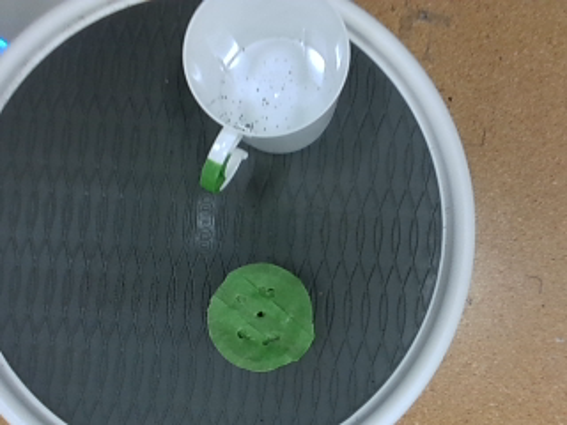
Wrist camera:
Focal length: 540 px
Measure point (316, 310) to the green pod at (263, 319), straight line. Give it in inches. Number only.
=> 1.8
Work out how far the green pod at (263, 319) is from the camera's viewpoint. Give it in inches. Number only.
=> 10.7
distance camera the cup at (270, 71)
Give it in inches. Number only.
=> 11.9
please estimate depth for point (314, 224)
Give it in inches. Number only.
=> 12.2
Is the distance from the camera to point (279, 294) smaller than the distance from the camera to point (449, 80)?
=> yes
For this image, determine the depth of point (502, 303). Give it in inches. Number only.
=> 18.6
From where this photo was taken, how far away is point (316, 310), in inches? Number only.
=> 12.1
